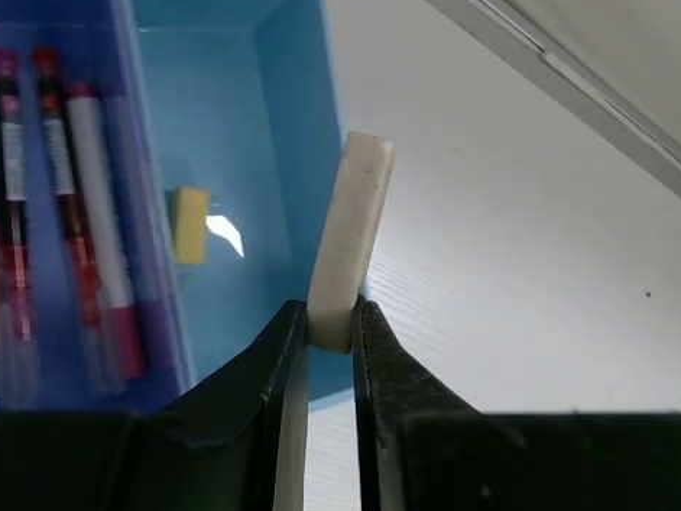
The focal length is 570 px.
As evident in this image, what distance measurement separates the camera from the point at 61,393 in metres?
0.23

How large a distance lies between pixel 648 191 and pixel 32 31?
1.330 feet

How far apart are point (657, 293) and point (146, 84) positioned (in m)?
0.38

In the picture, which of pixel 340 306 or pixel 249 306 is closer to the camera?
pixel 340 306

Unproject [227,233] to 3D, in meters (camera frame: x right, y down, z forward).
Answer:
(-0.052, -0.010, 0.265)

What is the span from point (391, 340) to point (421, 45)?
10.13 inches

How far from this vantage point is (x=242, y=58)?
268mm

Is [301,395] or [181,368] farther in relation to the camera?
[181,368]

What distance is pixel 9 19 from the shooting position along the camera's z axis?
21.8 cm

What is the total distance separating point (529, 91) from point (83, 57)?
0.869 ft

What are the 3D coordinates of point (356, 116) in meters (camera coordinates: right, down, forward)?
(0.009, -0.075, 0.304)

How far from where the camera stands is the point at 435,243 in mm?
326

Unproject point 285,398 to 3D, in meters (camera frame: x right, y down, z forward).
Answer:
(-0.009, 0.023, 0.093)

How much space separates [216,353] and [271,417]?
0.19 m

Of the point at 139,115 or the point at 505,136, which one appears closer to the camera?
the point at 139,115

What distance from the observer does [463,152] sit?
33.6 centimetres

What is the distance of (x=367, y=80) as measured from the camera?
0.31 metres

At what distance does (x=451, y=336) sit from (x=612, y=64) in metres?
0.23

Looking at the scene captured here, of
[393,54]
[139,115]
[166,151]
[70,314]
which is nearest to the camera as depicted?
[139,115]

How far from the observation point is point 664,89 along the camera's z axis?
15.30 inches

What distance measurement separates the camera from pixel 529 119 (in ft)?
1.19

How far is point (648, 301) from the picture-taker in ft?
1.36

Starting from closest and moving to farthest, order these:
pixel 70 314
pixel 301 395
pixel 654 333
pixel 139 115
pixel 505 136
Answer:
1. pixel 301 395
2. pixel 139 115
3. pixel 70 314
4. pixel 505 136
5. pixel 654 333
